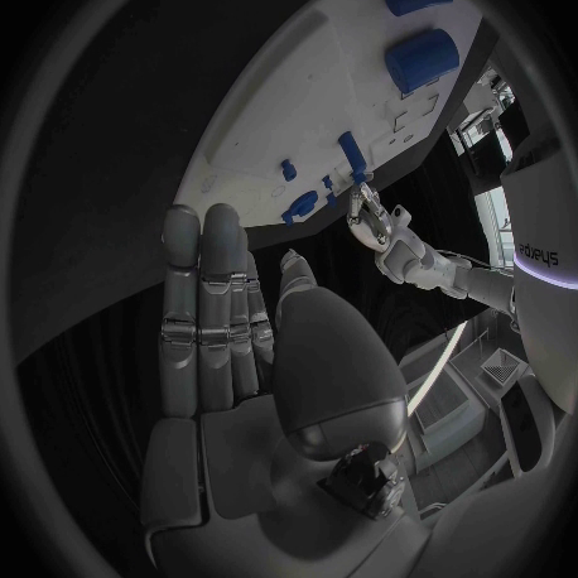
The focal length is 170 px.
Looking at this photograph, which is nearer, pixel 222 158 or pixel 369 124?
pixel 222 158

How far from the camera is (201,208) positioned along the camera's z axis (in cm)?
16.3

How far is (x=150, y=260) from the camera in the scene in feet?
0.604

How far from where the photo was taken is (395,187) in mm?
1263

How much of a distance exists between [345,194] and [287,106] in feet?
1.428

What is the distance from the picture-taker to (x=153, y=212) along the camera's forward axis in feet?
0.411

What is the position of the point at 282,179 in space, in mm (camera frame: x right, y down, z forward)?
(-8, -101, 180)

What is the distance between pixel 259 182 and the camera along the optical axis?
18.6 centimetres

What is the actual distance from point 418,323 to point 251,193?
1714 mm

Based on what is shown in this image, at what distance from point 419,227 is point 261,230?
1674 millimetres

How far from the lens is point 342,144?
6.04 inches

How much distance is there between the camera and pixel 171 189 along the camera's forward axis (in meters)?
0.120

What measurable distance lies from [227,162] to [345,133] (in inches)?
4.95

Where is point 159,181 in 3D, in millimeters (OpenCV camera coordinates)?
(-105, -71, 104)

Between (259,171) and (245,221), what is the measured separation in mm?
130

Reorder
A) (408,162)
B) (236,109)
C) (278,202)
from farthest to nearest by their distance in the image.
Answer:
(408,162), (278,202), (236,109)

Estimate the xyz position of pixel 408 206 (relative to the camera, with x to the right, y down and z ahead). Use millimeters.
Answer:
(1114, -623, 1286)

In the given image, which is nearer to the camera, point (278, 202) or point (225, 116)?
point (225, 116)

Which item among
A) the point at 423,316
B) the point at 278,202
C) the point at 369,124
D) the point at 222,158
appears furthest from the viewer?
the point at 423,316

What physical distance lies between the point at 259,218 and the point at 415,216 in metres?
1.682

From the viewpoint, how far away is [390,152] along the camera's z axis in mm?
269

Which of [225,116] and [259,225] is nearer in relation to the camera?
[225,116]

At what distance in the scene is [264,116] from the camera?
0.295ft
